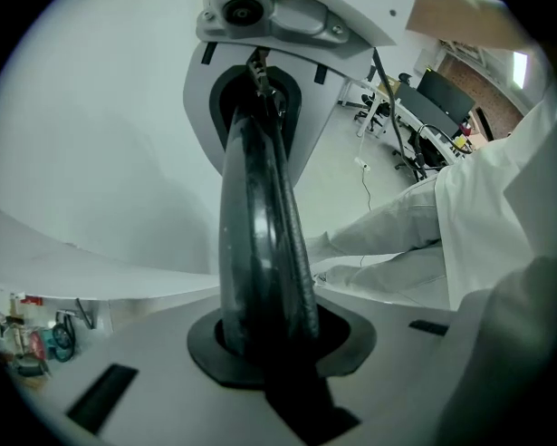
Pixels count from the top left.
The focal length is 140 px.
Prompt: the depth at the spot at <336, 173> in meters? Digits only.
Response: 1.39

Prompt: distance camera the spot at <385, 141>
(in meters) Digits only.
Response: 1.80

Prompt: Checking: how far is the spot at <352, 150> from the spot at <354, 143> in meters? Digits only.
Response: 0.19

